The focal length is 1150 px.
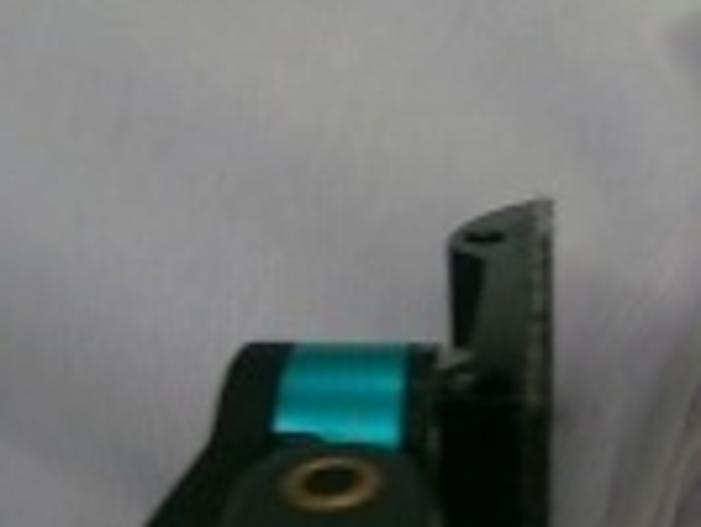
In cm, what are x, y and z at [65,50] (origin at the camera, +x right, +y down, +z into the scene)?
(-4.4, -3.4, 18.9)

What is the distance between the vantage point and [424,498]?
71 mm

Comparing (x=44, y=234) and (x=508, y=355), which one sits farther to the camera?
(x=44, y=234)

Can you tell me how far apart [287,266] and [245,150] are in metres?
0.020

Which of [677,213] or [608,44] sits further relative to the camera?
[608,44]

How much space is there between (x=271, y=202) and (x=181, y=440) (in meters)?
0.035

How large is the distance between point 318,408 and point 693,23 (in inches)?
4.48

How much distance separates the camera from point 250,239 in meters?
0.166

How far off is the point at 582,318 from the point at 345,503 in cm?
7.3

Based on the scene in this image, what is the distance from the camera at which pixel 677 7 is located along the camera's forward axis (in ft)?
0.605

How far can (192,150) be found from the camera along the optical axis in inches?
6.85

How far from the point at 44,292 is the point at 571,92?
0.082 metres

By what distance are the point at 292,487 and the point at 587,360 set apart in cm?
6.8

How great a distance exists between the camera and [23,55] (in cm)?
19.2

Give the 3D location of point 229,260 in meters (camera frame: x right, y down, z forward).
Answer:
(-0.016, 0.000, 0.166)

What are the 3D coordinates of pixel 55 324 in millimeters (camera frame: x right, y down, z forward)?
(-41, 9, 173)

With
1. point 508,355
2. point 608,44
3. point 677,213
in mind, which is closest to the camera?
point 508,355

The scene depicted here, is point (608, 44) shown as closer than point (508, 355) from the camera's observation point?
No

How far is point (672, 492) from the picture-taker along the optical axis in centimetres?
12.6

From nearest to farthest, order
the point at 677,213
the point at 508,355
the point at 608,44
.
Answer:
the point at 508,355
the point at 677,213
the point at 608,44

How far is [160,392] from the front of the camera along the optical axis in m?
0.161

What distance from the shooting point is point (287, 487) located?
0.072 m

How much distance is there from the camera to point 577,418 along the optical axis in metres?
0.129
